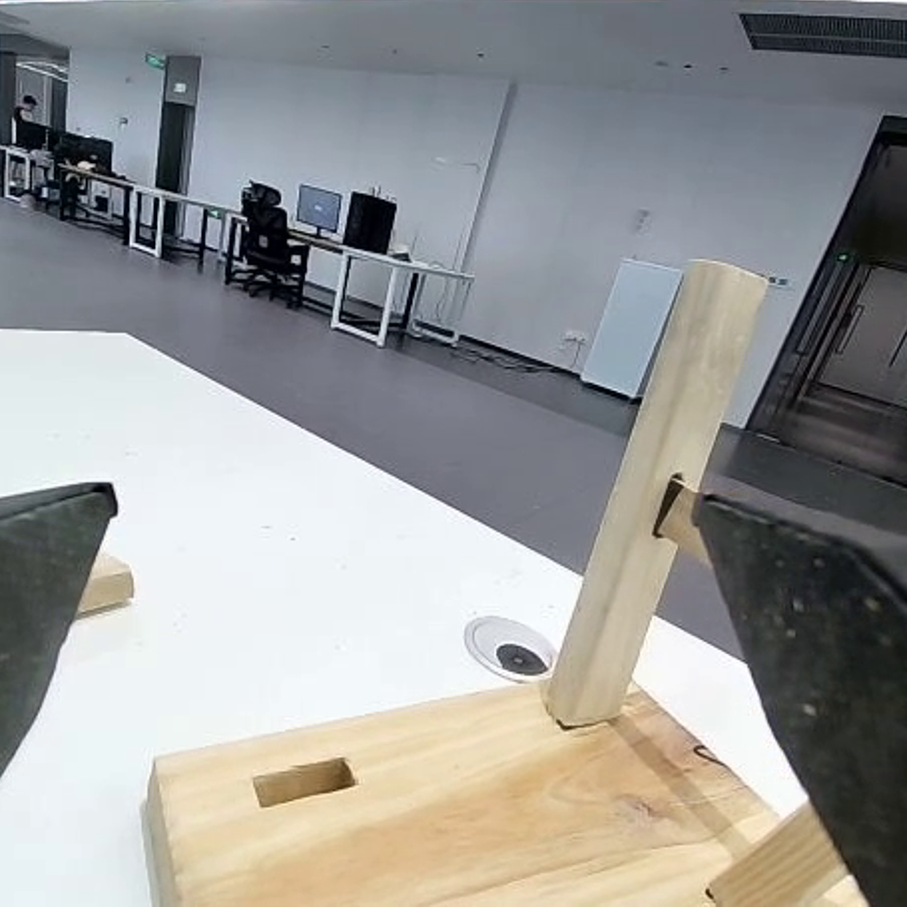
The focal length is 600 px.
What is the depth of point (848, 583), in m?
0.063
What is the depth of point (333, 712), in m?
0.274
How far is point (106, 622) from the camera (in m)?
0.294
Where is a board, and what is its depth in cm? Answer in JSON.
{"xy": [455, 806], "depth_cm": 21.9}
